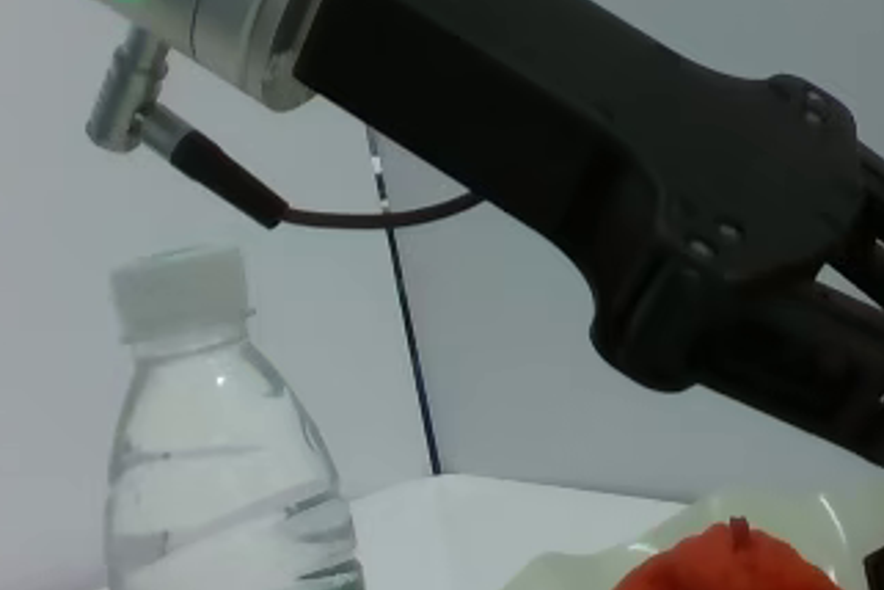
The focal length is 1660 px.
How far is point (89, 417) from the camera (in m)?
0.828
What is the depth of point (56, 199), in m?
0.825
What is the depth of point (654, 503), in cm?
77.4
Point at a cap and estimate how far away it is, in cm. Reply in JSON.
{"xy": [177, 290], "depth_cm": 39.9}
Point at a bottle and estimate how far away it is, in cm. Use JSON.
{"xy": [232, 547], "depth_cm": 39.5}
